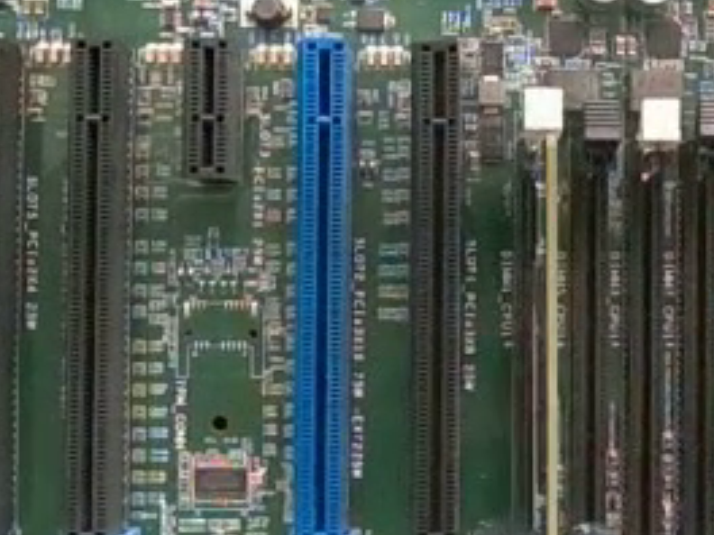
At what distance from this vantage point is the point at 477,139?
19.9cm

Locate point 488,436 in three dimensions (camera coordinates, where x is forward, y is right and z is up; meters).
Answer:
(0.199, 0.025, -0.031)

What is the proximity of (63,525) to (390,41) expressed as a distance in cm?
10.6

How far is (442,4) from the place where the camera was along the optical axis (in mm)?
199

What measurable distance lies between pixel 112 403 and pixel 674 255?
106 mm

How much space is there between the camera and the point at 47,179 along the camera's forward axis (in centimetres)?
20.7

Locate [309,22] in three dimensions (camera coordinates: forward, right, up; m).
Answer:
(0.202, -0.009, 0.046)

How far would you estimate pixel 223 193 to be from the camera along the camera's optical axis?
0.668 ft

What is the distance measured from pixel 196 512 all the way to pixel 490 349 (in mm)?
62

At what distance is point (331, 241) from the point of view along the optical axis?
0.192m

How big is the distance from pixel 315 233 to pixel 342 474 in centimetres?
4.4

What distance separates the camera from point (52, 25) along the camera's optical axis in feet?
0.675

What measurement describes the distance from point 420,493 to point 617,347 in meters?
0.045

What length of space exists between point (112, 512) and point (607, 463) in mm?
90

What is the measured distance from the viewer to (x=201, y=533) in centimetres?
20.5

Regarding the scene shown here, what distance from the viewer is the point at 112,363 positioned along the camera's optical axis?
200 millimetres

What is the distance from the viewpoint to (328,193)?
0.195 meters

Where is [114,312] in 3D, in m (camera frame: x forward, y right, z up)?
(0.199, -0.043, -0.008)
